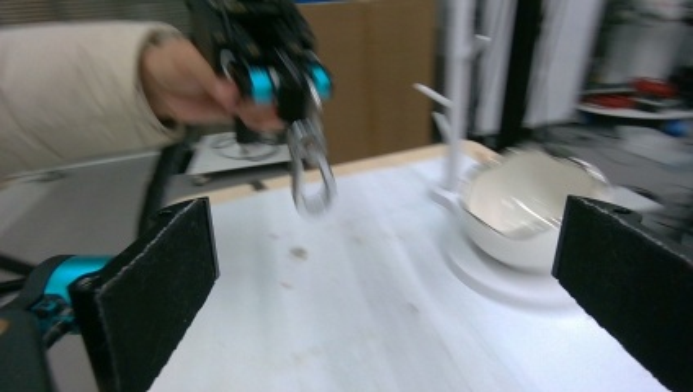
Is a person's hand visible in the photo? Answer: Yes, at the upper left.
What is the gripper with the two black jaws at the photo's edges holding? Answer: Nothing, its jaws are open.
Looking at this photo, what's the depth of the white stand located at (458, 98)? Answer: roughly 44.0 cm
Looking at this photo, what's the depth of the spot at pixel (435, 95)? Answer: roughly 43.4 cm
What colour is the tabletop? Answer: The tabletop is mostly white.
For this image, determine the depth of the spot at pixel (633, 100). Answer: roughly 209.7 cm
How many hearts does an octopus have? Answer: An octopus has three hearts.
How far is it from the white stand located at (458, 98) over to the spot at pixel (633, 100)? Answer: roughly 232.6 cm
